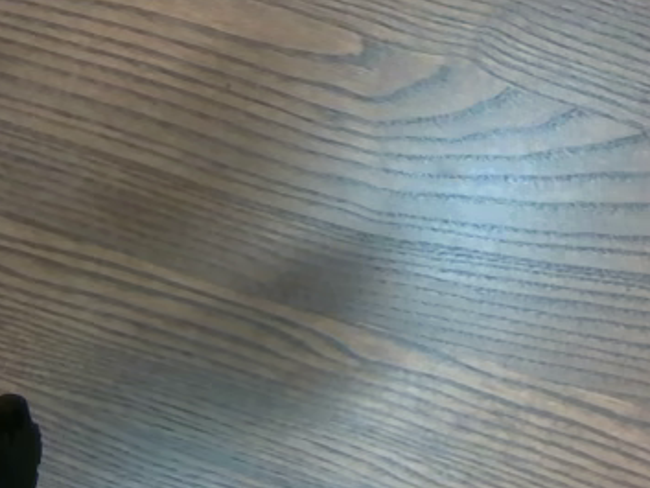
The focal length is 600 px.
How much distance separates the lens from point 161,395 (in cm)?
26.8

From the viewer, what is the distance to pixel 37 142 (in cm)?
25.9

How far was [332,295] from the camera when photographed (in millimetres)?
265

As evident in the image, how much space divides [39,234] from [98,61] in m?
0.080

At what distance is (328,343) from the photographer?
0.876 ft

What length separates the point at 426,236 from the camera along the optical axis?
10.38 inches

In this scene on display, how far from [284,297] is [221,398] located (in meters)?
0.053

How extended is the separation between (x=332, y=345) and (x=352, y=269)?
35 mm

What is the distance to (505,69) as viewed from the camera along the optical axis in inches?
10.17

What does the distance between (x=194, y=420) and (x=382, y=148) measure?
146mm

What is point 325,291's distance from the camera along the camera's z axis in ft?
0.870

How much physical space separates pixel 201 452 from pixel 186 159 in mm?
130

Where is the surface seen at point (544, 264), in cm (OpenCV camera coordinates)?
(9.7, 0.9, 26.5)

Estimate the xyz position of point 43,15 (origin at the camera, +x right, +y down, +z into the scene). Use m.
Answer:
(-0.122, -0.099, 0.255)

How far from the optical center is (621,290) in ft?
0.874

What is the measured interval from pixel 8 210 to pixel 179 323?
89 mm

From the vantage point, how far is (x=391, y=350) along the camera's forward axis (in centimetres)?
26.7

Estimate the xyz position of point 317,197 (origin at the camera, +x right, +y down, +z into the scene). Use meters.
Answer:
(-0.003, -0.020, 0.262)
